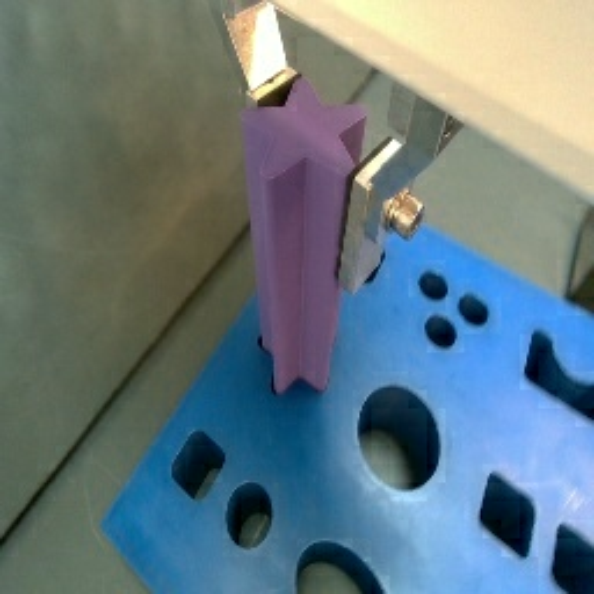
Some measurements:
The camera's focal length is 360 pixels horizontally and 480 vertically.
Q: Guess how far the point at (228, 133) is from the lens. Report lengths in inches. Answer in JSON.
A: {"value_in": 12.2}
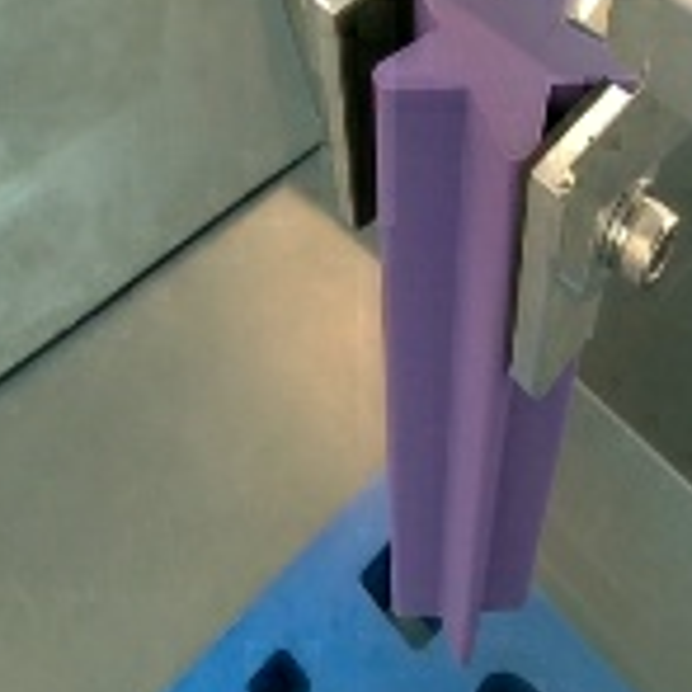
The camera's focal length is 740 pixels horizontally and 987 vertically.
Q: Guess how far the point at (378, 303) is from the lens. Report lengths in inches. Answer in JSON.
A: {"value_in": 20.5}
